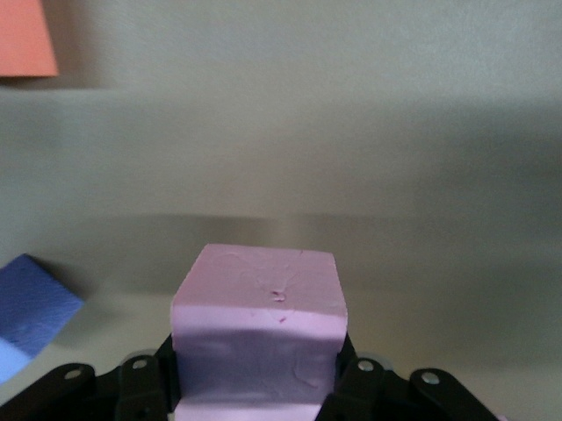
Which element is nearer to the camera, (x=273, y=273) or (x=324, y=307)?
(x=324, y=307)

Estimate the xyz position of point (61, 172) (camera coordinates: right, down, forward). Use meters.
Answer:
(-0.154, -0.029, 0.233)

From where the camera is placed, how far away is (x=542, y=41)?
20.6 cm

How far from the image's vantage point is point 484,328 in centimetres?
28.8

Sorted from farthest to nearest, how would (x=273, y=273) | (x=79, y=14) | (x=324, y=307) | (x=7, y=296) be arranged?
(x=7, y=296) → (x=79, y=14) → (x=273, y=273) → (x=324, y=307)

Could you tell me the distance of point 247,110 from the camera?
0.719 ft

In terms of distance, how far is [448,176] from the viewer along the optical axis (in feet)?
0.78

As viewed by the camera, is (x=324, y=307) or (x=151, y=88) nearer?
(x=324, y=307)

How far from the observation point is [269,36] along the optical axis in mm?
203

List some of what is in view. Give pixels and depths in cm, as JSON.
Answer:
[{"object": "orange cube", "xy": [22, 36], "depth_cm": 18.9}, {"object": "purplish cube", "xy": [31, 307], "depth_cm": 23.4}, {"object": "pink cube", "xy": [256, 303], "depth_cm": 12.4}]

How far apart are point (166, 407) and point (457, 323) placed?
0.887 ft

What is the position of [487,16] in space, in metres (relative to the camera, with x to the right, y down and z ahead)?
(0.121, -0.118, 0.201)

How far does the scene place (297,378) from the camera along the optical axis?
0.13 metres

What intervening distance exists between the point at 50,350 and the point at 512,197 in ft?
1.28

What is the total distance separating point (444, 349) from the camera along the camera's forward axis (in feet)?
0.97

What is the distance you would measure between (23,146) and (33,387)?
7.43 inches

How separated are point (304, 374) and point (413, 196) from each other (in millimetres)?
160

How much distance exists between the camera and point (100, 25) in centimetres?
20.0
